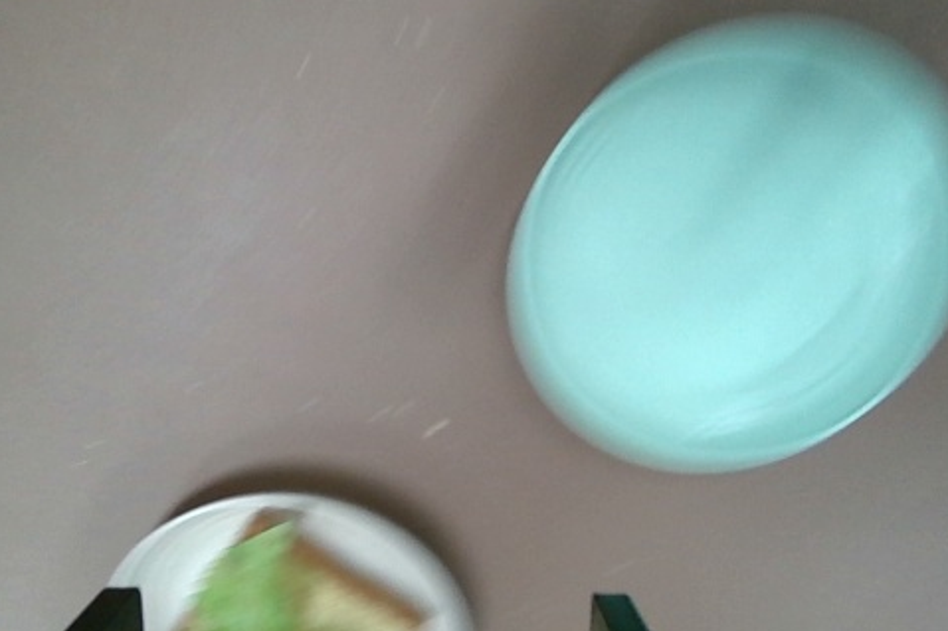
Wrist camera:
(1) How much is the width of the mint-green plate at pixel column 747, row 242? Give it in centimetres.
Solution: The span of the mint-green plate at pixel column 747, row 242 from edge to edge is 23 cm.
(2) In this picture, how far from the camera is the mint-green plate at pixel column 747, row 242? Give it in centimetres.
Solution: The estimated depth of the mint-green plate at pixel column 747, row 242 from the camera is 36 cm.
